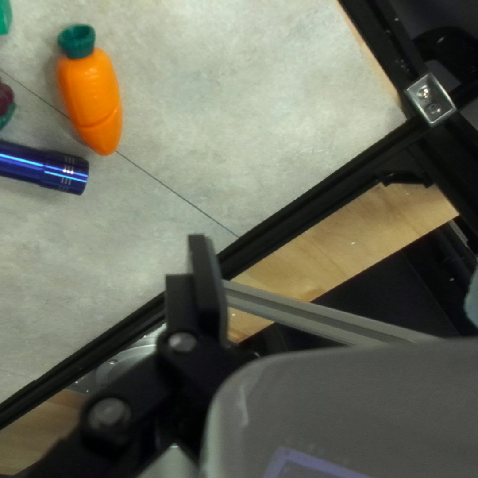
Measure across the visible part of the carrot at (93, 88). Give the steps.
True span ≈ 3.4 cm
Edges: (60, 97), (118, 83)
Span in the image = √((118 - 60)² + (97 - 83)²) = 60 px
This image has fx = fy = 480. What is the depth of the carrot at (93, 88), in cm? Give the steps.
Depth = focal length · true span / span in the image = 480 · 3.4 / 60 = 27.2 cm
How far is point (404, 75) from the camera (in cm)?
32.9
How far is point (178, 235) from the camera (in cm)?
41.0
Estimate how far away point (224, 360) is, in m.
0.100
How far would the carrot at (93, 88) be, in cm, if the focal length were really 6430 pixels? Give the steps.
Depth = focal length · true span / span in the image = 6430 · 3.4 / 60 = 364.4 cm
